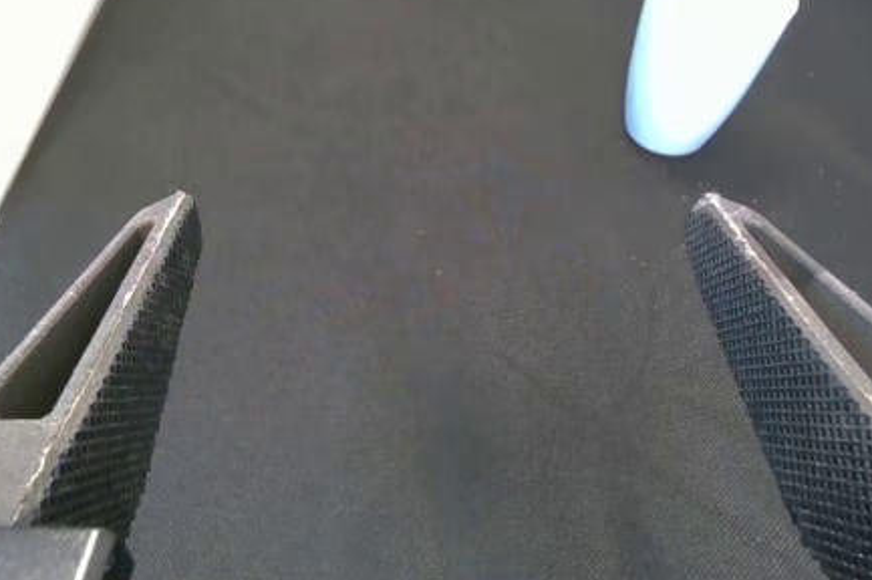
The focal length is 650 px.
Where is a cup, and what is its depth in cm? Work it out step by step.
Location: (719, 9)
Opposite edges: (640, 17), (750, 84)
Span in pixels = √((750 − 640)² + (84 − 17)²) = 129 px
Real span ≈ 7.2 cm
Depth = focal length × real span / span in pixels = 650 × 7.2 / 129 = 36.3 cm
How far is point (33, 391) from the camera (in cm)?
8.4
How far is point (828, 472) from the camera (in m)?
0.082
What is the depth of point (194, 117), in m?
0.434
